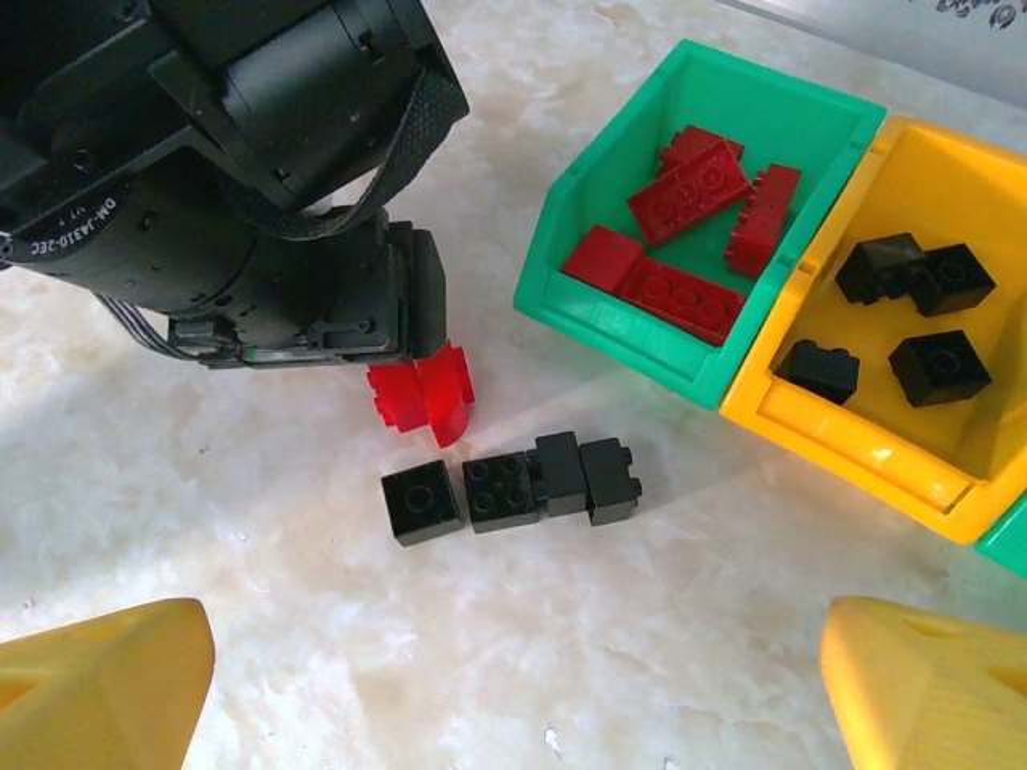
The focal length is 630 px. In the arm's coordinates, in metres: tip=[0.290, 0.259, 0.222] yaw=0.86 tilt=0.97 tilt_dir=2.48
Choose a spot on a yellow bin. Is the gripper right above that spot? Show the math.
Yellow bin: pixel (835, 451)
Going straight down, the gripper lands at: (547, 709)
Gap right in the image ≈ 0.135 m
Gap up in the image ≈ 0.102 m
Image right, in the arm's axes = (cos(yaw), sin(yaw)) = (cos(0.86), sin(0.86)) = (0.652, 0.758)
Image up, in the arm's axes = (-sin(yaw), cos(yaw)) = (-0.758, 0.652)
Move = gap right * image right + gap up * image up = 0.135 * (0.652, 0.758) + 0.102 * (-0.758, 0.652) = (0.011, 0.169) m
Goal = tip + move = (0.290, 0.259) + (0.011, 0.169) = (0.301, 0.428) m
Distance to move = sqrt(0.011^2 + 0.169^2) = 0.169 m
Lined up (within 0.02 m)? 0.169 >= 0.02, so no
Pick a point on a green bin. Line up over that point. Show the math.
Green bin: pixel (626, 329)
Going straight down, the gripper lands at: (547, 709)
Gap right in the image ≈ 0.047 m
Gap up in the image ≈ 0.170 m
Image right, in the arm's axes = (cos(yaw), sin(yaw)) = (cos(0.86), sin(0.86)) = (0.652, 0.758)
Image up, in the arm's axes = (-sin(yaw), cos(yaw)) = (-0.758, 0.652)
Move = gap right * image right + gap up * image up = 0.047 * (0.652, 0.758) + 0.170 * (-0.758, 0.652) = (-0.098, 0.146) m
Goal = tip + move = (0.290, 0.259) + (-0.098, 0.146) = (0.192, 0.405) m
Distance to move = sqrt((-0.098)^2 + 0.146^2) = 0.176 m
Lined up already (within 0.02 m)? 0.176 >= 0.02, so no
